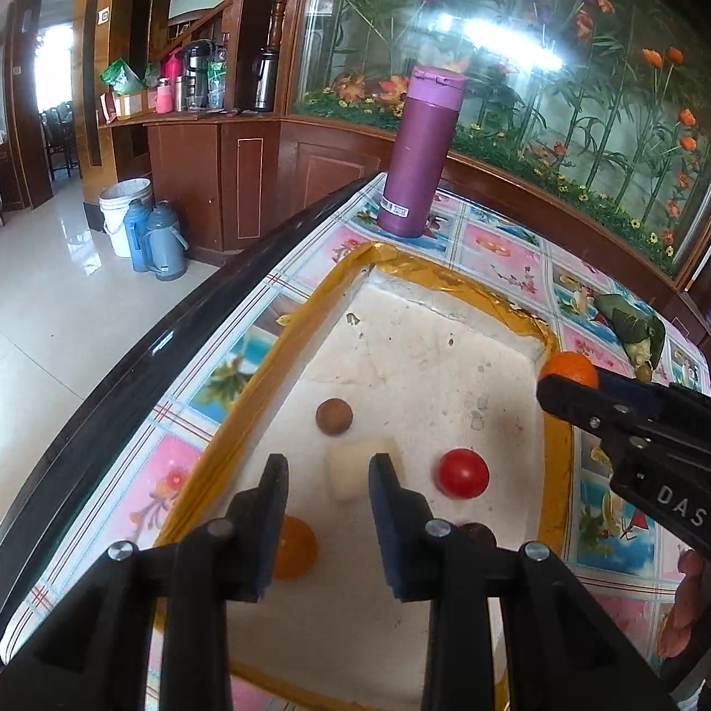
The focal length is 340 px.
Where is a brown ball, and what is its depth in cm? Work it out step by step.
Location: (333, 416)
Endpoints: (320, 430), (347, 403)
Span in the image = √((347 - 320)² + (430 - 403)²) = 38 px
Real span ≈ 2.2 cm
Distance = focal length × real span / span in the image = 340 × 2.2 / 38 = 19.7 cm
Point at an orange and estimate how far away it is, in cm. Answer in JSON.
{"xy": [569, 369], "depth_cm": 13.2}
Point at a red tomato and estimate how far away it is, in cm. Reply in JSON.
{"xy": [462, 473], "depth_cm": 17.2}
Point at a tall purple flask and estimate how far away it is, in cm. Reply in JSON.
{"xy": [420, 153], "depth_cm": 30.1}
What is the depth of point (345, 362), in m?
0.236
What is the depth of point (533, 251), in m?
0.410
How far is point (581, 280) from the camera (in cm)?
39.1
